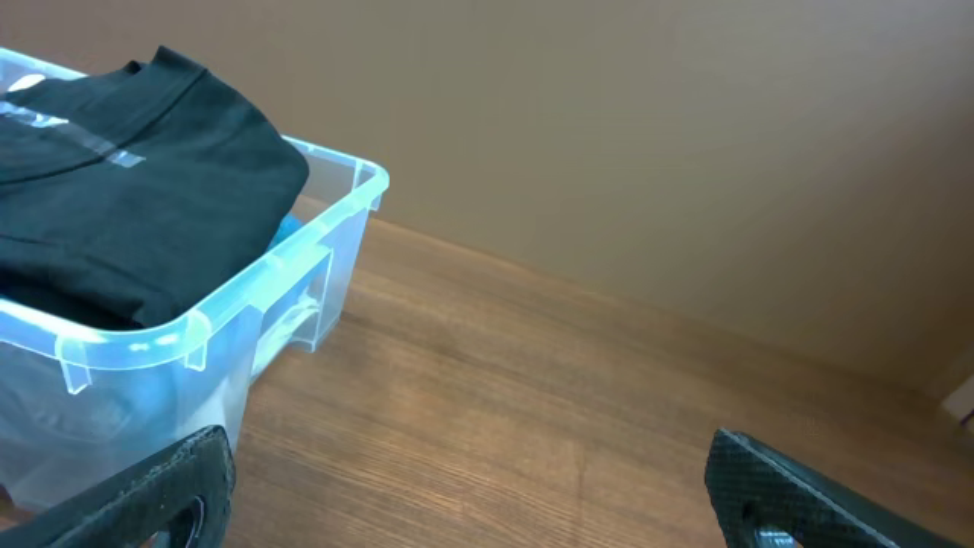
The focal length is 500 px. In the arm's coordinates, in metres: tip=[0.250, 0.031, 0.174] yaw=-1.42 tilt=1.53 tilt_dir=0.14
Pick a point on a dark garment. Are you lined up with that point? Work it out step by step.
Dark garment: at (130, 235)
Going straight down, the gripper lands: below the picture
Error right in the picture ≈ -0.156 m
Error up in the picture ≈ 0.143 m
Picture right, in the arm's axes = (cos(yaw), sin(yaw)) = (cos(-1.42), sin(-1.42)) = (0.150, -0.989)
Picture up, in the arm's axes = (-sin(yaw), cos(yaw)) = (0.989, 0.150)
Move = error right × picture right + error up × picture up = -0.156 × (0.150, -0.989) + 0.143 × (0.989, 0.150) = (0.118, 0.176) m
Goal = tip + move = (0.250, 0.031) + (0.118, 0.176) = (0.368, 0.207) m
Length of the move = √(0.118² + 0.176²) = 0.212 m
Lined up (within 0.02 m)? 0.212 ≥ 0.02, so no
